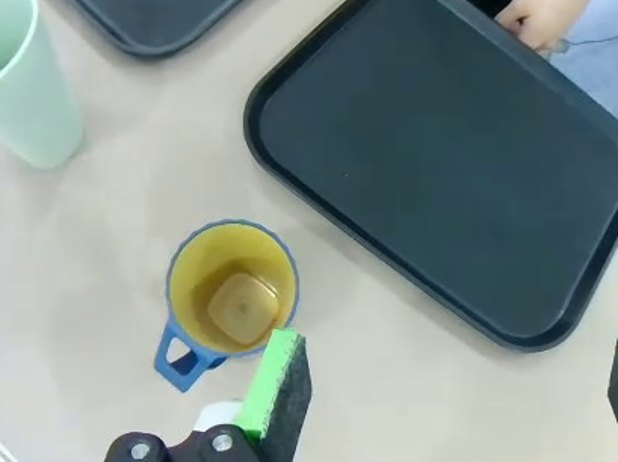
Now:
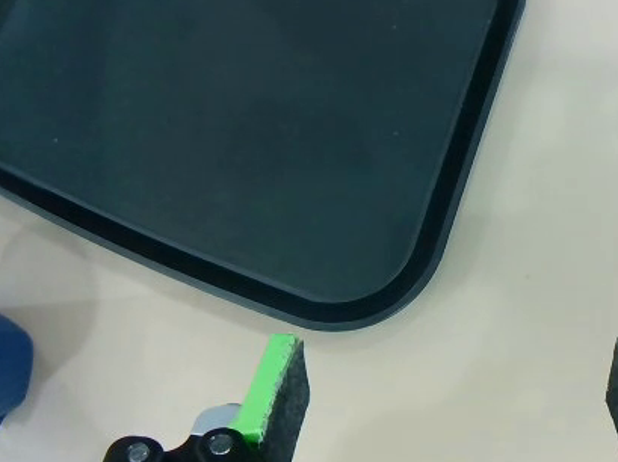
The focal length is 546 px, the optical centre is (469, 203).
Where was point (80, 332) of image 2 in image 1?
[326, 313]
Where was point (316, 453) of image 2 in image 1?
[469, 432]
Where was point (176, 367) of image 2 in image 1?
[394, 354]
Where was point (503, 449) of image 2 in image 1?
[576, 456]
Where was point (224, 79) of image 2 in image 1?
[470, 184]
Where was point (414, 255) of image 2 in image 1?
[558, 323]
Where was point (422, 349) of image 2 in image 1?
[547, 381]
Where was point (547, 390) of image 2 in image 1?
[607, 424]
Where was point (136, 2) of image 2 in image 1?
[418, 108]
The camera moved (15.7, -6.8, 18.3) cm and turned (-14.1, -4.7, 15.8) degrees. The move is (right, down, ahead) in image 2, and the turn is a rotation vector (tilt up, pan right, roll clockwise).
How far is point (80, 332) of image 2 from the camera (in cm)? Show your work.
Match in image 1: (326, 313)
Lens distortion: too large to triangulate
Depth by eye: about 24.9 cm
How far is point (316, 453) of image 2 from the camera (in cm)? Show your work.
Match in image 1: (469, 432)
Lens distortion: too large to triangulate
Depth by eye: about 27.3 cm
